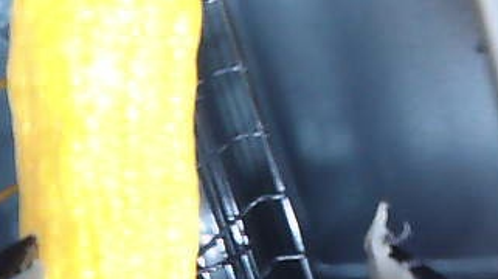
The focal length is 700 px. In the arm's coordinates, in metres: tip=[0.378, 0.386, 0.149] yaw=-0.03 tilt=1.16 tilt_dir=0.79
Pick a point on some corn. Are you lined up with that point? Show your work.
Corn: pixel (107, 200)
Spot straight below the gripper: (210, 255)
Gap right in the picture ≈ -0.005 m
Gap up in the picture ≈ 0.012 m
Picture right, in the arm's axes = (cos(yaw), sin(yaw)) = (cos(-0.03), sin(-0.03)) = (1.000, -0.030)
Picture up, in the arm's axes = (-sin(yaw), cos(yaw)) = (0.030, 1.000)
Move = gap right × picture right + gap up × picture up = -0.005 × (1.000, -0.030) + 0.012 × (0.030, 1.000) = (-0.005, 0.012) m
Target = tip + move = (0.378, 0.386) + (-0.005, 0.012) = (0.373, 0.398) m
Length of the move = √((-0.005)² + 0.012²) = 0.013 m
Lined up (within 0.02 m)? 0.013 < 0.02, so yes
